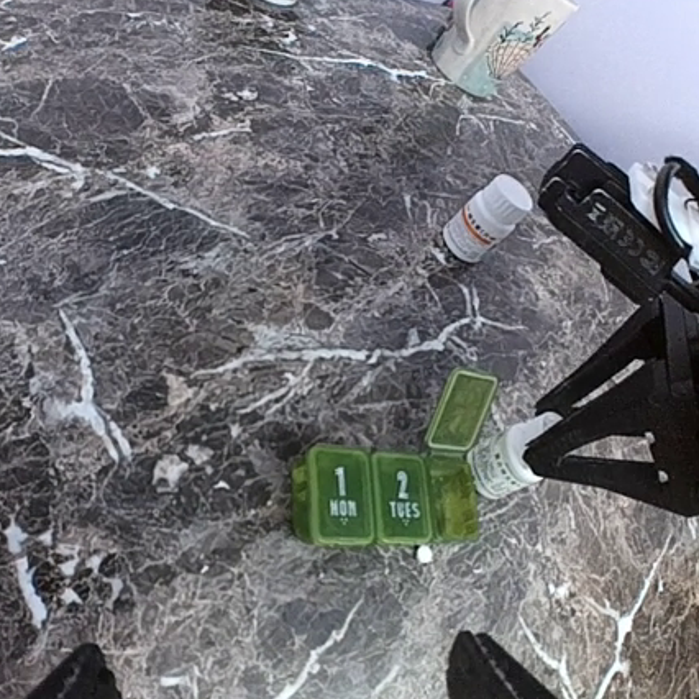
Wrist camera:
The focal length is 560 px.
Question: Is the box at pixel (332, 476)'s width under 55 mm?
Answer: yes

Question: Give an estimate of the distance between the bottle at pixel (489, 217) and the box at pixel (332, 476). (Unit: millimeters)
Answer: 200

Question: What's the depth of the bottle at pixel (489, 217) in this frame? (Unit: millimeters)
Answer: 319

